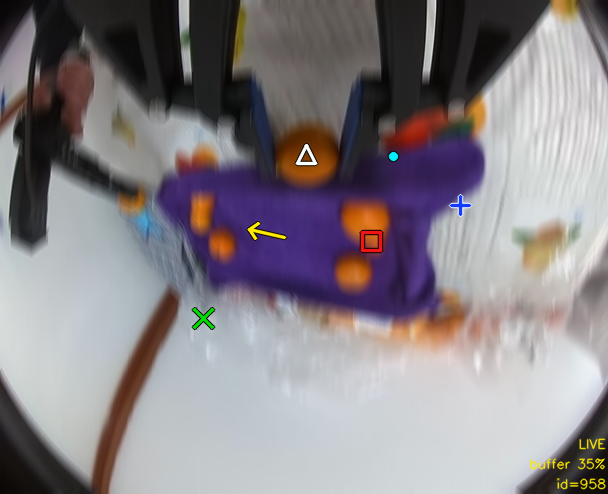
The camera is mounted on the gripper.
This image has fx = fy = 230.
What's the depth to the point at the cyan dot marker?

About 0.152 m.

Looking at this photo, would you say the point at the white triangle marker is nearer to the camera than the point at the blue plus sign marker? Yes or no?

Yes.

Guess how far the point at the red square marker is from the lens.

About 0.208 m.

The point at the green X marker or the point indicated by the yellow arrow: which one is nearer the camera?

The point indicated by the yellow arrow.

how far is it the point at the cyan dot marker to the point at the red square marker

About 0.084 m.

